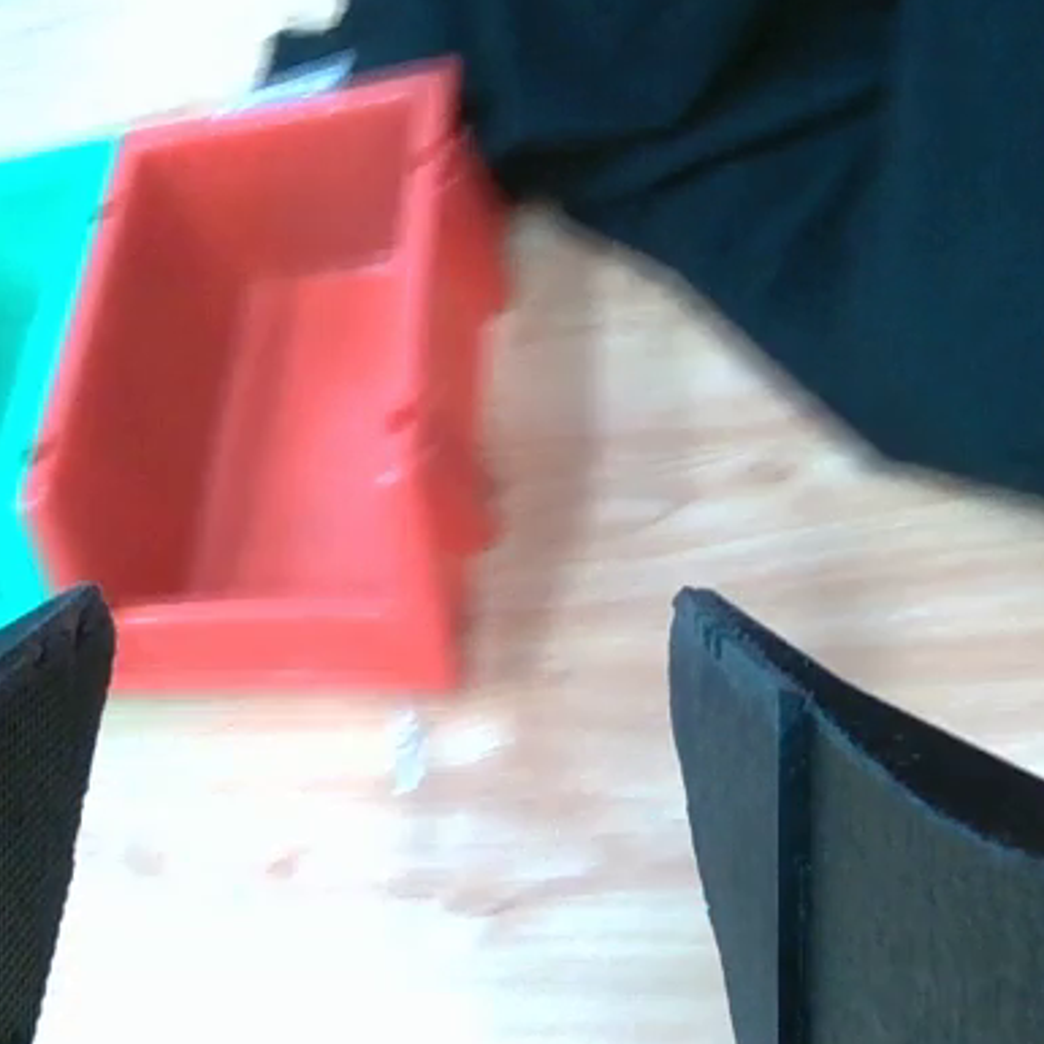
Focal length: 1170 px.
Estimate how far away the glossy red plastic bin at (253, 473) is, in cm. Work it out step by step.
Actual span ≈ 18.2 cm
Edge pixels: (264, 109), (264, 690)
Span in pixels = 690 - 109 = 581 px
Depth = focal length * actual span / span in pixels = 1170 * 18.2 / 581 = 36.7 cm
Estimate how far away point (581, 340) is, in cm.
38.7
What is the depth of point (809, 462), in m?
0.34
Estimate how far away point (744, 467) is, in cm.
34.7
